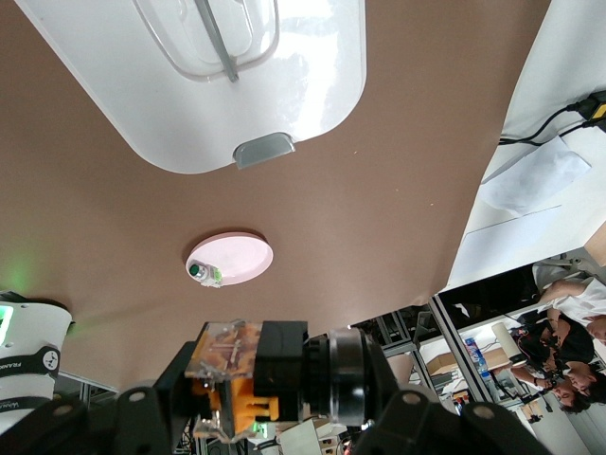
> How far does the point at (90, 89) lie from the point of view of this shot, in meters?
roughly 0.289 meters
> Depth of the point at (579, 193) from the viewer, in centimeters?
roughly 101.2 centimeters
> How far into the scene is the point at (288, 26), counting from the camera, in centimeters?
roughly 29.2 centimeters
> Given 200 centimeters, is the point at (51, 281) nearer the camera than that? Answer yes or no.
yes
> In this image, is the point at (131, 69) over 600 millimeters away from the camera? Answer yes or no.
no
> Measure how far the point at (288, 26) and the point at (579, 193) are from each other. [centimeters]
roughly 105.9 centimeters
